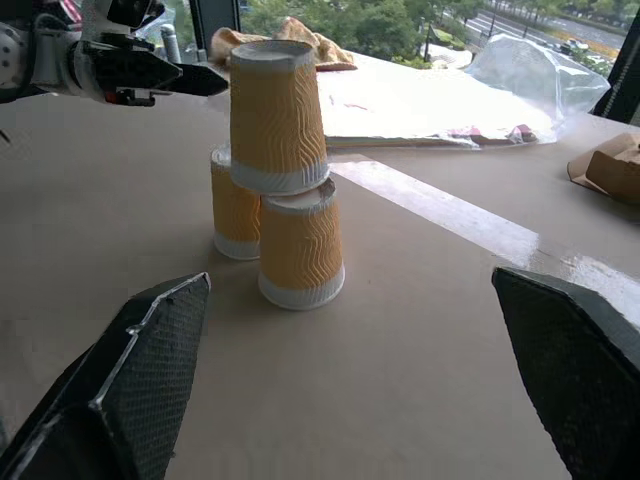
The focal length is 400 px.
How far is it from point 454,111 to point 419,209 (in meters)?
0.257

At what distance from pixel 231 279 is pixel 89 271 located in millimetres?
125

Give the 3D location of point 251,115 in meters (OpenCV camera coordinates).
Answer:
(-0.038, -0.075, 0.237)

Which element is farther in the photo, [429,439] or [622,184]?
[622,184]

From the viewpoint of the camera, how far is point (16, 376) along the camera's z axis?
0.251 meters

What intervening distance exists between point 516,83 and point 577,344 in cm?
67.5

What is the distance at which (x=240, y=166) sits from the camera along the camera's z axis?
25.8 cm

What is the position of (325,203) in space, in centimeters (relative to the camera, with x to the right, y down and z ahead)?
(0.8, -2.5, 27.2)

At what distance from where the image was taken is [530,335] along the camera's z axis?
8.5cm

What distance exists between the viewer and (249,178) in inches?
10.14

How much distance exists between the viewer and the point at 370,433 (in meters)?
0.221

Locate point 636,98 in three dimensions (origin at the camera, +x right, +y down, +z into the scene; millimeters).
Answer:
(561, -247, 674)

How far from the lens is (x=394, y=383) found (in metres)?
0.246

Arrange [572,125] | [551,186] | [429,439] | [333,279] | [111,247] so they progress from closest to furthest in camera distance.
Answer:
[429,439]
[333,279]
[111,247]
[551,186]
[572,125]

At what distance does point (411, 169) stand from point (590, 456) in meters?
0.433

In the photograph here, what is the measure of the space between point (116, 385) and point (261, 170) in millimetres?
203

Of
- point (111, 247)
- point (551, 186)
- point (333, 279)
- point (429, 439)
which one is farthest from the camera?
point (551, 186)

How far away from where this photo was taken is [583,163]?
18.61 inches

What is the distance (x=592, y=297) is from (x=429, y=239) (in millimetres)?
298

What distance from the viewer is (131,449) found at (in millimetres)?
63

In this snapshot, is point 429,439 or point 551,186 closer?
point 429,439

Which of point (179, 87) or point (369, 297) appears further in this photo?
point (179, 87)

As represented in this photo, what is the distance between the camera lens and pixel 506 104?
59.9cm
